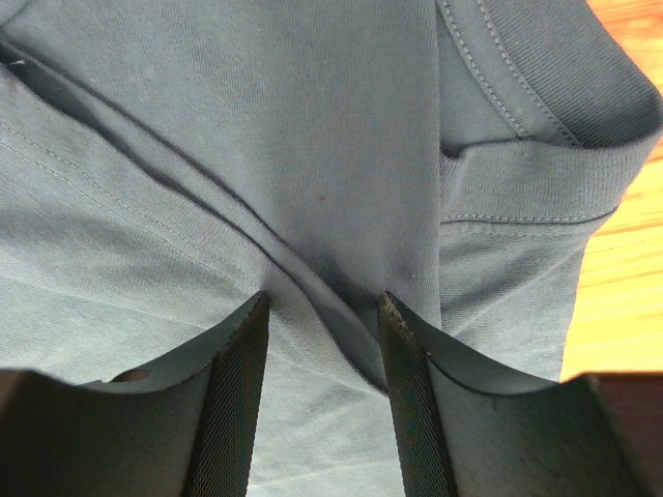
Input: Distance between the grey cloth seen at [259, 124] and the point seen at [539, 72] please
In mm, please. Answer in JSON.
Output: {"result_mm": 81}
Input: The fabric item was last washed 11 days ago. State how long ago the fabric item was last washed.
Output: 11 days ago
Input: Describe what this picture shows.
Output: A gripper's two dark fingers are over a folded, creased grey garment with stitched hems, lying on a wooden surface.
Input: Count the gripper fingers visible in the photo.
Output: Two
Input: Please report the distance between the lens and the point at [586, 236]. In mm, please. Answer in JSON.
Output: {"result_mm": 129}
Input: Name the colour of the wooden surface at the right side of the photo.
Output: Orange-yellow
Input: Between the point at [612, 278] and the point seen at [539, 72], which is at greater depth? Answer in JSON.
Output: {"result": "point at [612, 278]"}
